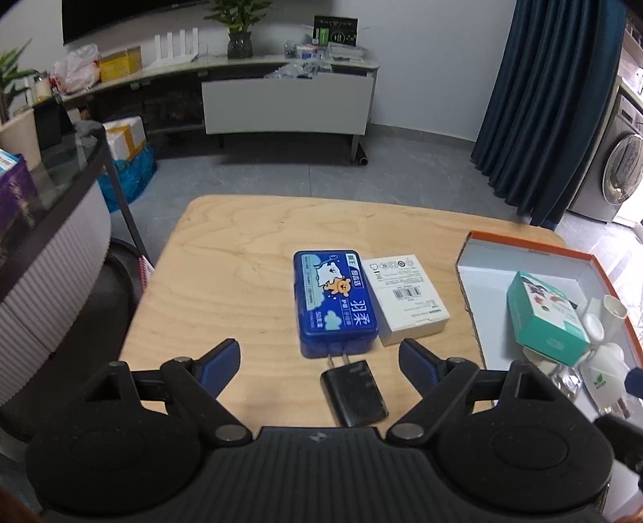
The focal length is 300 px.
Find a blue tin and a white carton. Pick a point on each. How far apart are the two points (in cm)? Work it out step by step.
Blue tin: pixel (336, 315), depth ≈ 21.9 cm
White carton: pixel (409, 307), depth ≈ 23.7 cm
Offset in the image plane ≈ 6.2 cm
Depth offset = 23.7 − 21.9 = 1.8 cm
Distance = √(offset in the image plane² + depth offset²) = √(6.2² + 1.8²) = 6.5 cm
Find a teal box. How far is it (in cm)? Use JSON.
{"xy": [545, 322], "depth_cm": 18.9}
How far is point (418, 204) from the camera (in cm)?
109.0
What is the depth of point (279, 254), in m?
0.304
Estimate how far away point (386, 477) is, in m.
0.046
